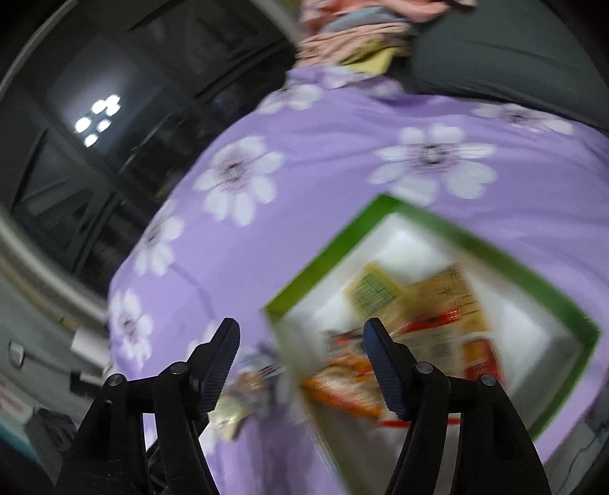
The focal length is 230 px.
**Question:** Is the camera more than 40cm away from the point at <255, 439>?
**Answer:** No

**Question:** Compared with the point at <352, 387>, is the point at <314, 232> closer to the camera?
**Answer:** No

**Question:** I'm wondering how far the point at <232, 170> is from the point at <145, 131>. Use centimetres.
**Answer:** Around 81.9cm.

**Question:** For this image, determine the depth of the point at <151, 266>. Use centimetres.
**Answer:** Approximately 56.8cm.

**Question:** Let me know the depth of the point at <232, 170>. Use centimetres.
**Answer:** Estimated at 55.4cm.

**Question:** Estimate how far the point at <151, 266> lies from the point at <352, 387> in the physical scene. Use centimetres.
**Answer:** 62.1cm or so.

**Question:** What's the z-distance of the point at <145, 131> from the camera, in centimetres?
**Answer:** The camera is 86.5cm from the point at <145, 131>.

